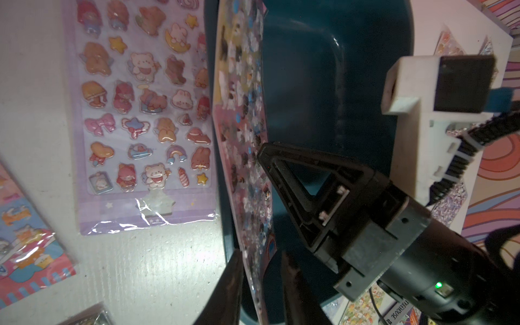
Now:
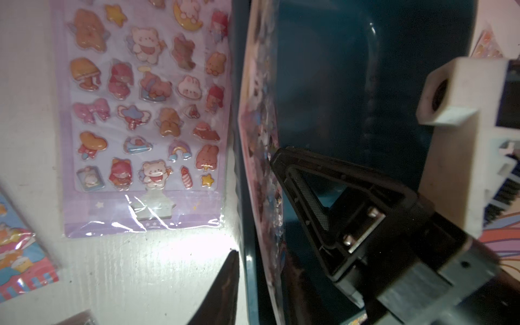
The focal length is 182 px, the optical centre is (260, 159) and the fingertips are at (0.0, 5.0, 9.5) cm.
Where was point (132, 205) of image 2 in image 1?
[137, 204]
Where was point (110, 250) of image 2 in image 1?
[119, 246]
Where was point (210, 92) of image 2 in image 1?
[200, 102]
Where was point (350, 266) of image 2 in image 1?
[324, 237]
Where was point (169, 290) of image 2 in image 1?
[173, 281]
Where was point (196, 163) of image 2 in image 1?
[191, 164]
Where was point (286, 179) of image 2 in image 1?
[271, 169]
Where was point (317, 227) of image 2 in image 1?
[298, 208]
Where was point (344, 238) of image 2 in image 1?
[319, 214]
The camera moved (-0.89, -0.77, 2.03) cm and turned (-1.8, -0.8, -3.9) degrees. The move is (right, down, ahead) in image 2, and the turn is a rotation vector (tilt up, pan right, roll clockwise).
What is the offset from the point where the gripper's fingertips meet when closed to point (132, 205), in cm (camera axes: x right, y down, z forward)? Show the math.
In image 1: (137, 204)
Lens distortion: small
Without the rotation = (137, 204) rotated by (1.8, 0.8, 3.9) degrees = (139, 189)
Shift in y = 189 - 205 = -16 px
Pixels from centre = 189 - 159 = 30 px
Depth = (focal length * move down - pixels from centre * move ahead) / shift = (182 * (-0.77) - 30 * 2.03) / (-16) = (-140.14 - 60.9) / (-16) = -201.04 / (-16) = 12.6 cm
Right of the camera ~ -8.9 cm
Down from the camera ~ 3.0 cm
From the fingertips = (right, down, depth) - fingertips = (-8.9, 3.0, 12.6) - (0.0, 5.0, 9.5) = (-8.9, -2.0, 3.1) cm
Between the fingers? no
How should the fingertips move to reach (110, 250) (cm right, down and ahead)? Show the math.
In image 1: (119, 246)
Lens distortion: small
Without the rotation = (119, 246) rotated by (1.8, 0.8, 3.9) degrees = (120, 229)
Shift in y = 229 - 250 = -21 px
Pixels from centre = 229 - 159 = 70 px
Depth = (focal length * move down - pixels from centre * move ahead) / shift = (182 * (-0.77) - 70 * 2.03) / (-21) = (-140.14 - 142.1) / (-21) = -282.24 / (-21) = 13.4 cm
Right of the camera ~ -11.1 cm
Down from the camera ~ 6.3 cm
From the fingertips = (right, down, depth) - fingertips = (-11.1, 6.3, 13.4) - (0.0, 5.0, 9.5) = (-11.1, 1.3, 3.9) cm
Between the fingers? no
